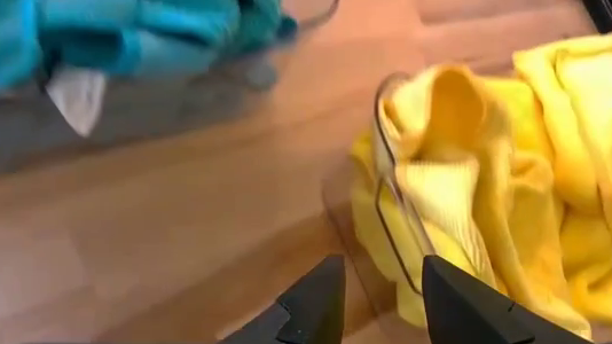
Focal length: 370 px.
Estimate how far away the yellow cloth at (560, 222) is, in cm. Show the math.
Real span ≈ 16.2 cm
Opposite edges: (507, 79), (596, 319)
Apparent span = √((596 − 507)² + (319 − 79)²) = 256 px
Depth = focal length × real span ÷ apparent span = 370 × 16.2 ÷ 256 = 23.4 cm
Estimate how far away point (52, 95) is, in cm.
14.4
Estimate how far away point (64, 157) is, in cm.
21.5
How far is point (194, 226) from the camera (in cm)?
23.5
